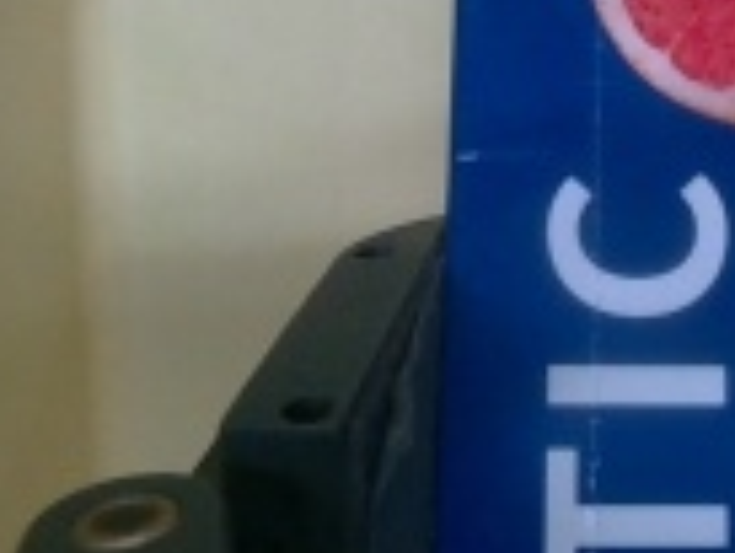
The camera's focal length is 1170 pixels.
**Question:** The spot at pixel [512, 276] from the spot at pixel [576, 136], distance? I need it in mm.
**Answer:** 12 millimetres

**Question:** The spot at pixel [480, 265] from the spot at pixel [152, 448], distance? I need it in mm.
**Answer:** 181 millimetres

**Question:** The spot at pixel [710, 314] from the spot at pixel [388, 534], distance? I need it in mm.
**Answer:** 30 millimetres

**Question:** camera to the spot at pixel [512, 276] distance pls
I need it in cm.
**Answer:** 9.1 centimetres

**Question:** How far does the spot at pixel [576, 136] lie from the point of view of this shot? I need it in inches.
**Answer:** 3.6 inches

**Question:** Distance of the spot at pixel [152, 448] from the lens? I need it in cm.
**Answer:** 26.1 centimetres

